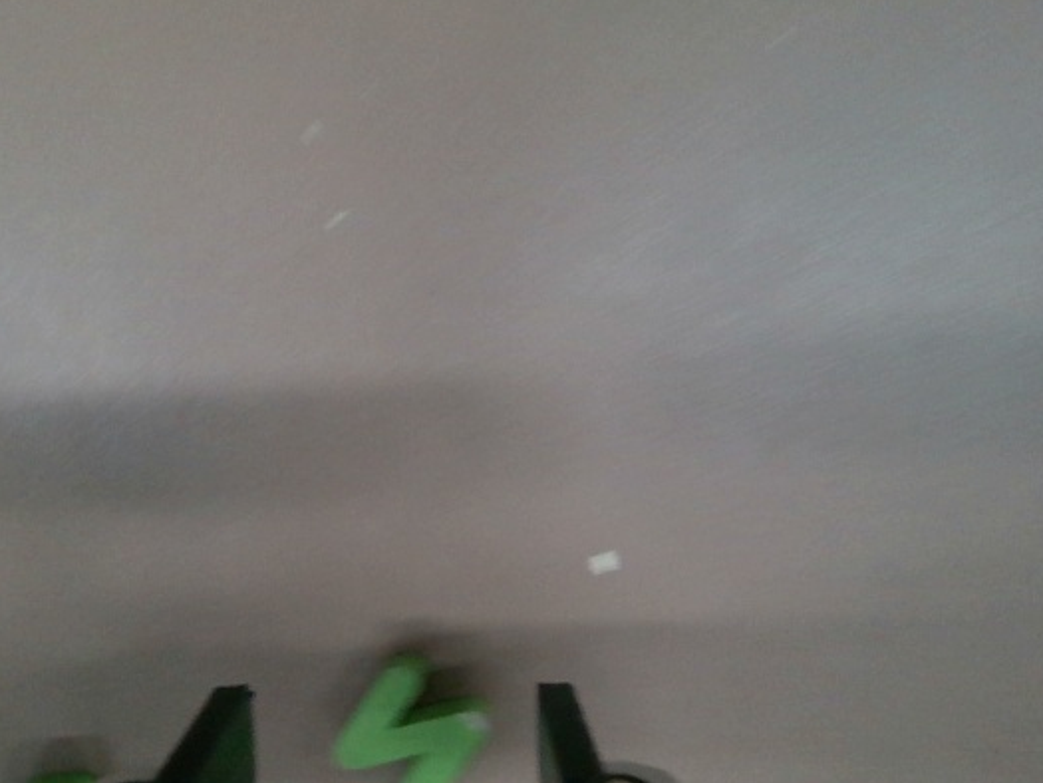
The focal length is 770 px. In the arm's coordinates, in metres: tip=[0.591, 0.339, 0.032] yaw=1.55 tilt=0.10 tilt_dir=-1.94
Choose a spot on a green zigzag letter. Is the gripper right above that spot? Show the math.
Green zigzag letter: pixel (416, 736)
Where the gripper would land: (411, 663)
Gap right in the picture ≈ 0.001 m
Gap up in the picture ≈ -0.016 m
Picture right, in the arm's axes = (cos(yaw), sin(yaw)) = (cos(1.55), sin(1.55)) = (0.021, 1.000)
Picture up, in the arm's axes = (-sin(yaw), cos(yaw)) = (-1.000, 0.021)
Move = gap right * picture right + gap up * picture up = 0.001 * (0.021, 1.000) + (-0.016) * (-1.000, 0.021) = (0.016, 0.001) m
New position = tip + move = (0.591, 0.339) + (0.016, 0.001) = (0.607, 0.340) m
Distance to move = sqrt(0.016^2 + 0.001^2) = 0.016 m
Lined up (within 0.02 m)? 0.016 < 0.02, so yes
